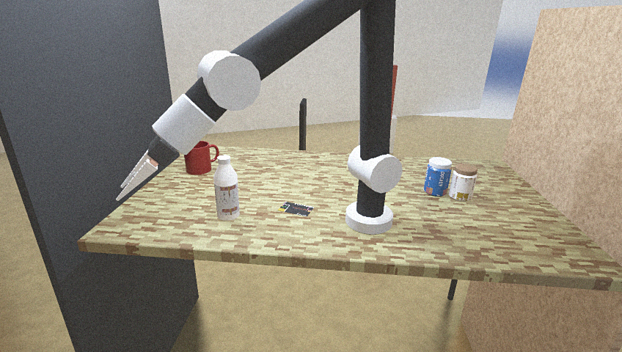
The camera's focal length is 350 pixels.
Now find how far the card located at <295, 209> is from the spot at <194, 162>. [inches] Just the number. 15.7
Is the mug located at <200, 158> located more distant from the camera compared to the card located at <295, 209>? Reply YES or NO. YES
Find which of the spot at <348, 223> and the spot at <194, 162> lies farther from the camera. spot at <194, 162>
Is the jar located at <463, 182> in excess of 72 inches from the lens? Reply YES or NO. NO
